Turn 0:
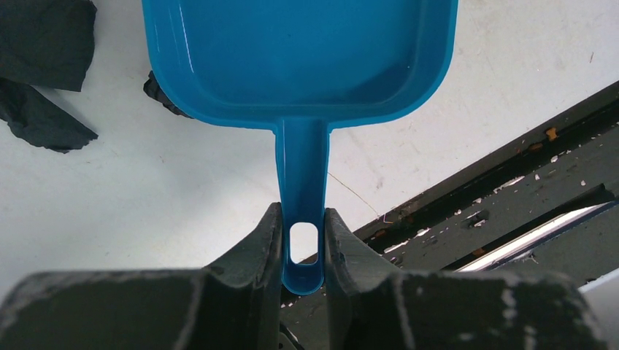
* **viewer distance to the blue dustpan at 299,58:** 13.0 cm
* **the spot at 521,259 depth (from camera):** 25.0 cm
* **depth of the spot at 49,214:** 22.0 cm
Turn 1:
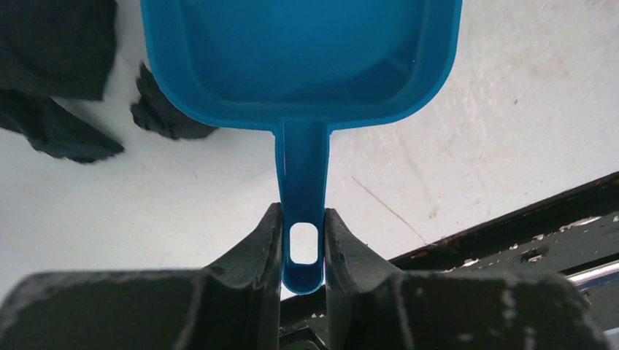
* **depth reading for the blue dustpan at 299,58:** 13.2 cm
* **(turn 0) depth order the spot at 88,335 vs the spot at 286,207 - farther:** the spot at 286,207
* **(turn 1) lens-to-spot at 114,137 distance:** 18.2 cm
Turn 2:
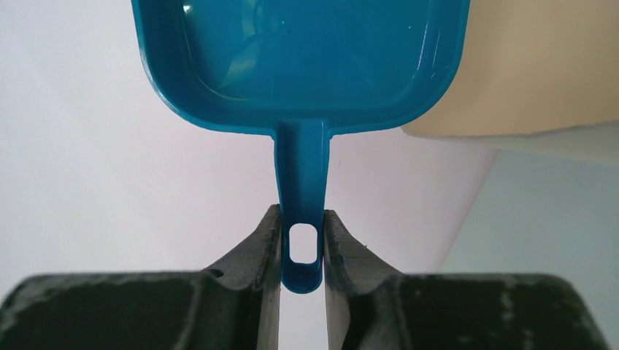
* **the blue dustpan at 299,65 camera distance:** 13.1 cm
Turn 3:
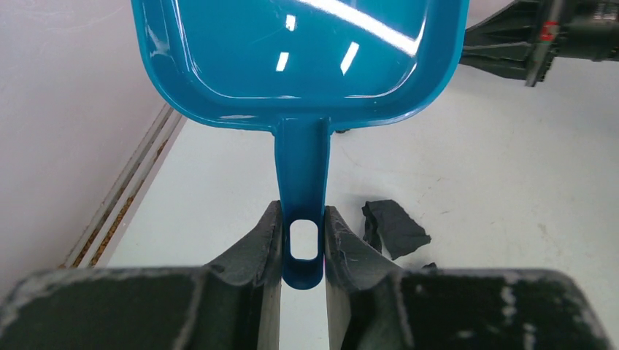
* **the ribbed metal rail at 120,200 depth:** 40.9 cm
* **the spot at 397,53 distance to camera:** 12.5 cm
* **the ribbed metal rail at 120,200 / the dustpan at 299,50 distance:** 38.3 cm
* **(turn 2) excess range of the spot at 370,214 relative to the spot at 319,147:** 39.2 cm
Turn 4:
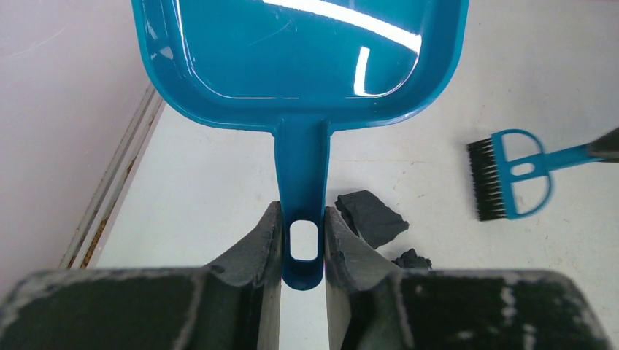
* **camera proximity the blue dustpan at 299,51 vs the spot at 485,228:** the blue dustpan at 299,51
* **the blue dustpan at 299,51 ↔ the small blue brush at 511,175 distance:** 32.5 cm
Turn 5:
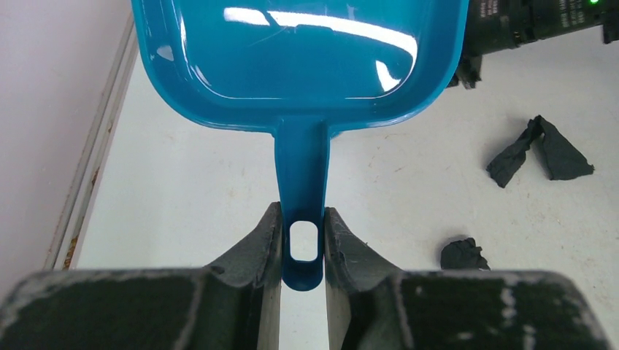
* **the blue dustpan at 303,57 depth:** 12.6 cm
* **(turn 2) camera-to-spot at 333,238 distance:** 10.0 cm
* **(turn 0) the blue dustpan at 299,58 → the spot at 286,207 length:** 6.2 cm
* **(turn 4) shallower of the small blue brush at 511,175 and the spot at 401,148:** the small blue brush at 511,175
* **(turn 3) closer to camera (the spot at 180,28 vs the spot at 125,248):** the spot at 180,28
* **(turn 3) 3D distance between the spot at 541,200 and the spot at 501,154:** 7.8 cm
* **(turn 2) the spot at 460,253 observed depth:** 50.1 cm
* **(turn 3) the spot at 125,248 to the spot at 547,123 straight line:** 61.4 cm
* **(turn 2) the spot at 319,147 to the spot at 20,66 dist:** 48.2 cm
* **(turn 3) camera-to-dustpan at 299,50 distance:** 12.6 cm
